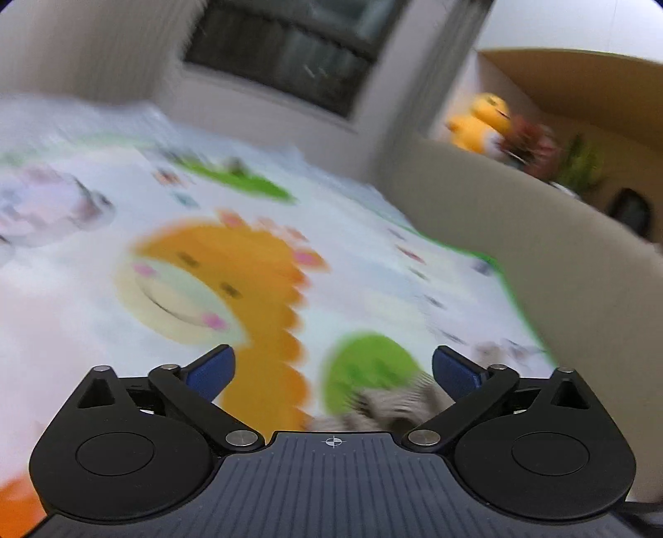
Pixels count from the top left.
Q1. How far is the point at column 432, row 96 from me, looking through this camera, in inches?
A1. 67.7 in

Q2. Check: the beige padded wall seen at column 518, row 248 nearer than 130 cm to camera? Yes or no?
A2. yes

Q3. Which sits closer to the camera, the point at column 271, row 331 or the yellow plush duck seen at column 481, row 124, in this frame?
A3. the point at column 271, row 331

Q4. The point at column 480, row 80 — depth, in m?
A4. 1.137 m

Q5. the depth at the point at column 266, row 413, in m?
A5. 0.201 m

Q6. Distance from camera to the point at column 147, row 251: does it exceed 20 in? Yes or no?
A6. no

